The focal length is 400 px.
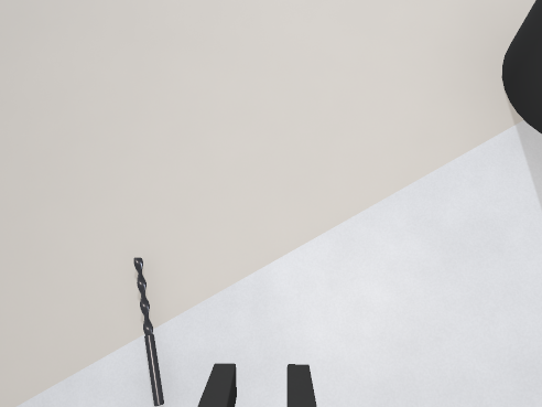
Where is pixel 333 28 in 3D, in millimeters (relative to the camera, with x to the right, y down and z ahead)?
(31, -87, 202)

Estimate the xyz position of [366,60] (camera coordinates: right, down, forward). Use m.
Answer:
(0.045, -0.068, 0.192)

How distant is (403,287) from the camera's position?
15.2cm

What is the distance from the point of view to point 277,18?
0.209m

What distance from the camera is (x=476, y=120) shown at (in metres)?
0.173

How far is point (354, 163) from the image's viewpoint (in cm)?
17.4

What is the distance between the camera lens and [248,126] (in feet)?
0.618

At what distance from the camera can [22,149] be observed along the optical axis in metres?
0.202

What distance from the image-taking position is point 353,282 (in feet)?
0.510

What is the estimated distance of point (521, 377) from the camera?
135 mm

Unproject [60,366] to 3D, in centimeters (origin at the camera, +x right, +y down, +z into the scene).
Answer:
(-8.6, 6.6, 16.0)

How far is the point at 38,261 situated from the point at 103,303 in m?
0.038

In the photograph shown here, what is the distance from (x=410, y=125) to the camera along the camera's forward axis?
17.7 centimetres
